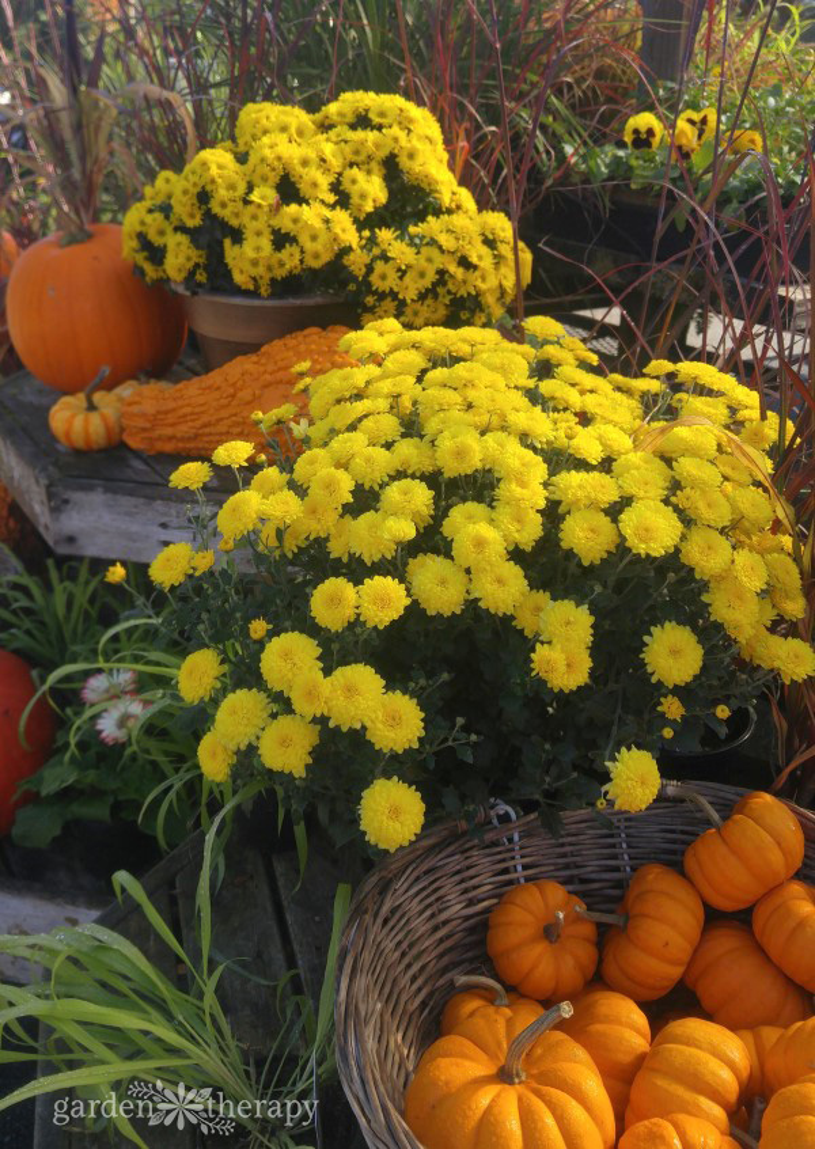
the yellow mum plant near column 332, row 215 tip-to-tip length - 0.4 meters
